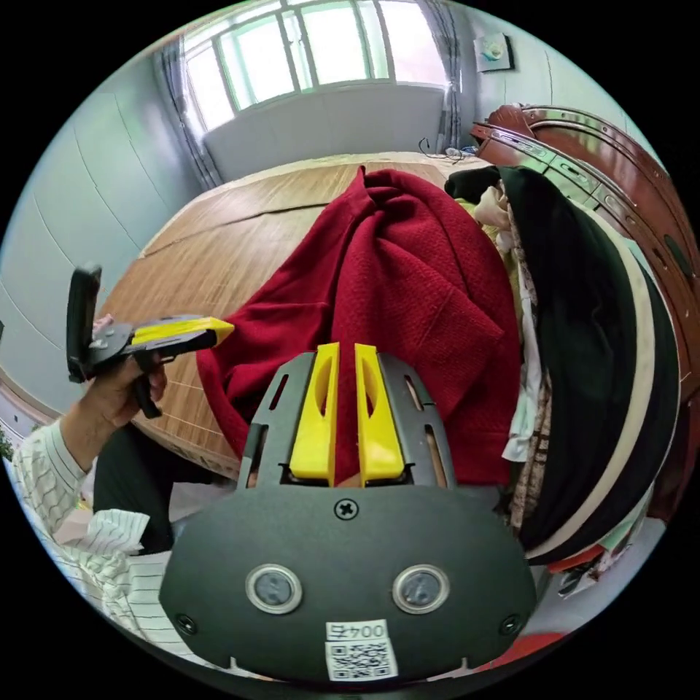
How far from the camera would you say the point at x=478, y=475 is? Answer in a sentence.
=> It's 187 millimeters away.
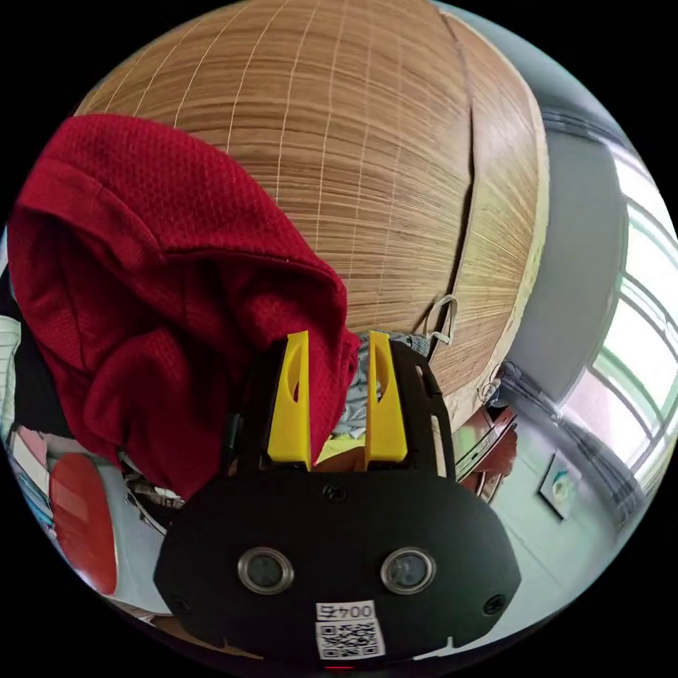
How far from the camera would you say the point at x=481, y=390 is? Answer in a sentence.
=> It's 1092 millimeters away.
